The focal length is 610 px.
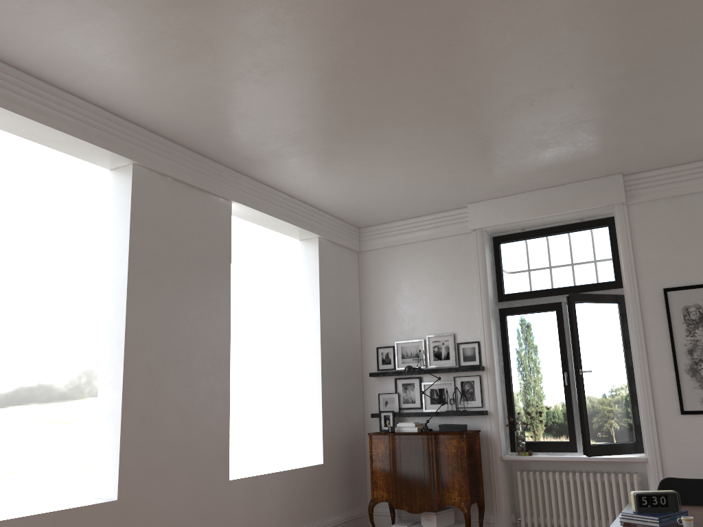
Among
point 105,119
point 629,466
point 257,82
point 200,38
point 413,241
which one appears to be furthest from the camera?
point 413,241

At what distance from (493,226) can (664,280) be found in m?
2.05

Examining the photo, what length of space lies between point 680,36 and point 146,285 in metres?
4.54

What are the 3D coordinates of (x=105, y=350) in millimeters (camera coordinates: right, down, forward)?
(-2044, 611, 5056)

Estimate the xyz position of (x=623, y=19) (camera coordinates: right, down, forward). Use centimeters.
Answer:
(182, -172, 406)

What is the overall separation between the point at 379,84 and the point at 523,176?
2701 mm

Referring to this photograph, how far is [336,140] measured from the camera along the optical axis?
18.9 ft

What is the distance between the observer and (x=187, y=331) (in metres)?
5.57

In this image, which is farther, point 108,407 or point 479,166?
point 479,166

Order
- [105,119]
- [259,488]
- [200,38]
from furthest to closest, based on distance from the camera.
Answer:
[259,488] → [105,119] → [200,38]

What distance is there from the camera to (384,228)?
8.41 m

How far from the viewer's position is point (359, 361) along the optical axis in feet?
27.0

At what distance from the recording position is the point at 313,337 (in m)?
7.53

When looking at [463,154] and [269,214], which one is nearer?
[463,154]

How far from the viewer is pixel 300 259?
7828 millimetres

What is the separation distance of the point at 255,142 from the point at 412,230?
10.0 feet

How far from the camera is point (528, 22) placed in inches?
160

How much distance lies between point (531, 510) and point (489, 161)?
4051mm

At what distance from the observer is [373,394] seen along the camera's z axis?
811cm

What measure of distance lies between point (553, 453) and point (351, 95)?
4764 mm

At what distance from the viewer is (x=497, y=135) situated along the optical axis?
5.77m

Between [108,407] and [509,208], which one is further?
[509,208]

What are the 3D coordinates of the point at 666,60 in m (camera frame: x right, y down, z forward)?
(2.37, -1.63, 4.58)
